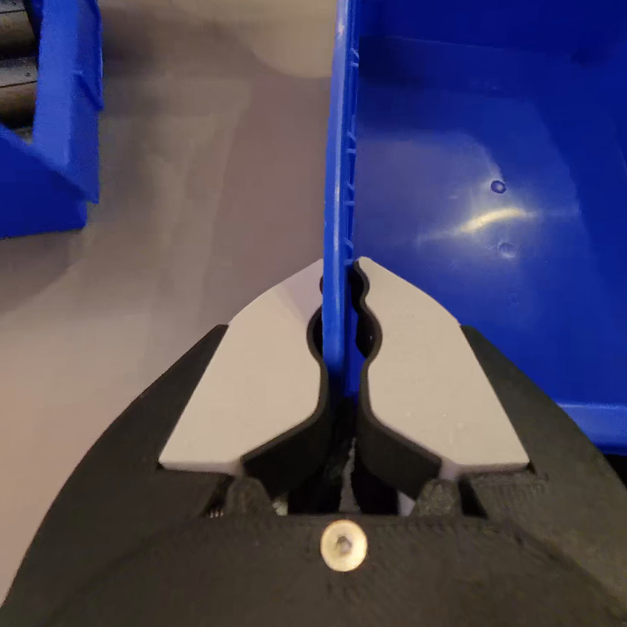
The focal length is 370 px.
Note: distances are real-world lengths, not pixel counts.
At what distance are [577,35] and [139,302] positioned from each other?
1.128ft

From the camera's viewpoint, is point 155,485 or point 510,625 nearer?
point 510,625

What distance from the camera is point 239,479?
0.06 meters

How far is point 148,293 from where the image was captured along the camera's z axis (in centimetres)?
19.9

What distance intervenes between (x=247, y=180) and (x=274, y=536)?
0.20 meters

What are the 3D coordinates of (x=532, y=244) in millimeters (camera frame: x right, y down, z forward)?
(132, -42, 209)

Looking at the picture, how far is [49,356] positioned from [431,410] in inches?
7.39

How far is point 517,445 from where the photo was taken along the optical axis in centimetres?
6.4

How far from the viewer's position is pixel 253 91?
0.801 ft

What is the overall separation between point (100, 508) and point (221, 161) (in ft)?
0.68

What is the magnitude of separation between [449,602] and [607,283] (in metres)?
0.23

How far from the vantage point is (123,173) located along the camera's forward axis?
0.22 meters

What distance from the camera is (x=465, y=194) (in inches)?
8.62

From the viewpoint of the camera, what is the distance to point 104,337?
0.628 ft

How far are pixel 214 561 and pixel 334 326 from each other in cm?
5.6

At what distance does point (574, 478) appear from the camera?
5.9 cm

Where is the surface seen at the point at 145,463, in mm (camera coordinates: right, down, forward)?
(-28, 25, 67)

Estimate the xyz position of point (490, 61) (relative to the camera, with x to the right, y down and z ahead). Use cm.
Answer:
(13.1, -18.8, 25.3)

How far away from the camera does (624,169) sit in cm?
22.3
